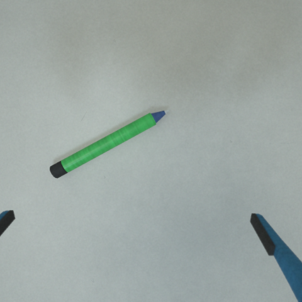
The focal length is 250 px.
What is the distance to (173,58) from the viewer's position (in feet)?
0.72

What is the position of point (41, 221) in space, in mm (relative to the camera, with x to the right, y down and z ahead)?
(-90, 58, 205)

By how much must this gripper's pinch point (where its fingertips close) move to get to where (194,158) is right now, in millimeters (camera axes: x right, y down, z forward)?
(46, -22, 102)

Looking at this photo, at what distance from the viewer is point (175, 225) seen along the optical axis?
0.21 metres

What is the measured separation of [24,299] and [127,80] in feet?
0.65

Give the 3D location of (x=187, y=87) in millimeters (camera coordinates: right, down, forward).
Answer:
(32, -56, 217)

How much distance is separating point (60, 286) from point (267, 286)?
17.1cm

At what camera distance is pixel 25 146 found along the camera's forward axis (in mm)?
210

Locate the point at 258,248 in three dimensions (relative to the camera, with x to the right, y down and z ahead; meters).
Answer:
(0.091, 0.082, 0.207)

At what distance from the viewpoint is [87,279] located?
20.2cm

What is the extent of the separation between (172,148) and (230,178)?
2.20 inches

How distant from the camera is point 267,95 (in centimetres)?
21.8

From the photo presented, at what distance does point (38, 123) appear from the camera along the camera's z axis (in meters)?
0.21

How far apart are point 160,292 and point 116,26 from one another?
23.2 centimetres

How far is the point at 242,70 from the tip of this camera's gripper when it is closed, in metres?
0.17

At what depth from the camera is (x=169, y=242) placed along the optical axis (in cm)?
20.6

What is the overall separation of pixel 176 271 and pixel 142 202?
63 millimetres

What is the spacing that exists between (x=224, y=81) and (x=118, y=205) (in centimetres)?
14.3

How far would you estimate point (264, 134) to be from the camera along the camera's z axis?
215mm

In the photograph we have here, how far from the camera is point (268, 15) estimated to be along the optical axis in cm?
22.5
